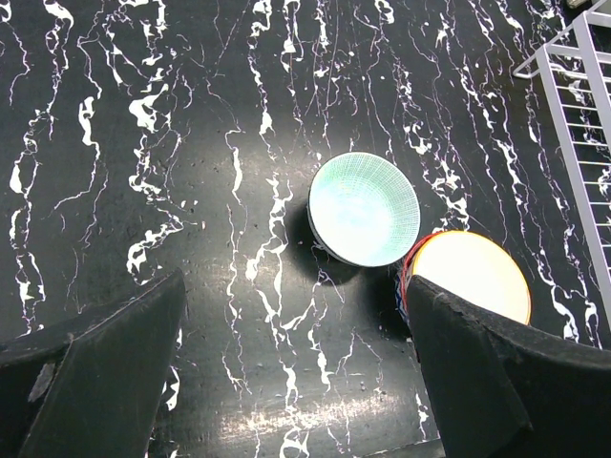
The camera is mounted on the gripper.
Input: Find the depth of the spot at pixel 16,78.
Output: 35.3 cm
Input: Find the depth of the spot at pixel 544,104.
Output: 52.7 cm
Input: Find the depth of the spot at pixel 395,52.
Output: 48.2 cm
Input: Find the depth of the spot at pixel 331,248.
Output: 32.8 cm
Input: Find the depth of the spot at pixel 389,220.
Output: 37.3 cm
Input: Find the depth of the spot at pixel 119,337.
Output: 9.1 cm
